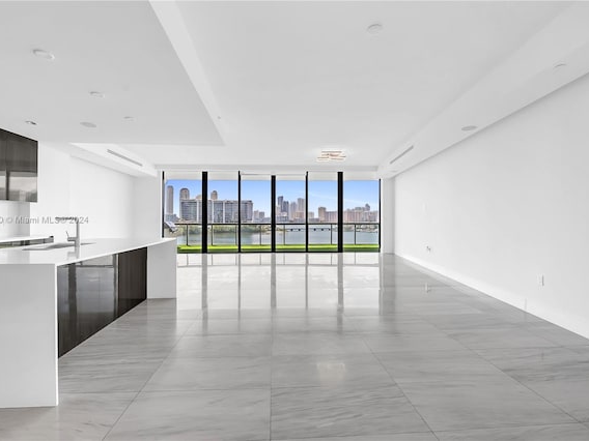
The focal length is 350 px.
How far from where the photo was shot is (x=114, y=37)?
8.08ft

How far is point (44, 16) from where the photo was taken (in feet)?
7.20

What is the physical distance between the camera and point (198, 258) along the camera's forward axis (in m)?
9.87

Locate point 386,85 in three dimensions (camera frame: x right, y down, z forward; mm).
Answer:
(1150, -1699, 4420)

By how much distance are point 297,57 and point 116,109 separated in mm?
2146

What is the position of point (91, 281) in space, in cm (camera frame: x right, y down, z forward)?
(-200, 60, 340)

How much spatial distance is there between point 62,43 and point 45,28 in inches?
8.0

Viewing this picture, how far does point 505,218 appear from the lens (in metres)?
4.92

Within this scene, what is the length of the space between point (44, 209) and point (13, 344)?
487cm

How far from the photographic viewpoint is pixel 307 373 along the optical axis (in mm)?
2635

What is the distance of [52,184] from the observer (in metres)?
6.32

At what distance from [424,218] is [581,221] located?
16.1 ft

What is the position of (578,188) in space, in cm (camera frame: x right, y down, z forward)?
(289, -32, 363)

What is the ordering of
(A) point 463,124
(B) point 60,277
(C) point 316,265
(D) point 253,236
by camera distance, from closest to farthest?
(B) point 60,277 → (A) point 463,124 → (C) point 316,265 → (D) point 253,236

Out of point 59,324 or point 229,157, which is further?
point 229,157

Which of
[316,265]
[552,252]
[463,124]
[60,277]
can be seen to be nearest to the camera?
[60,277]

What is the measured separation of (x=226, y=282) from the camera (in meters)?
6.32

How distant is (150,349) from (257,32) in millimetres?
3005

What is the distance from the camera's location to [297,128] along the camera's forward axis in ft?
21.2

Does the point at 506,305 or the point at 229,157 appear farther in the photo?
the point at 229,157

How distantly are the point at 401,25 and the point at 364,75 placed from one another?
3.39ft

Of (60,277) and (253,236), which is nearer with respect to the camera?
(60,277)

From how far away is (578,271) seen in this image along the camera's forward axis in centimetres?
364
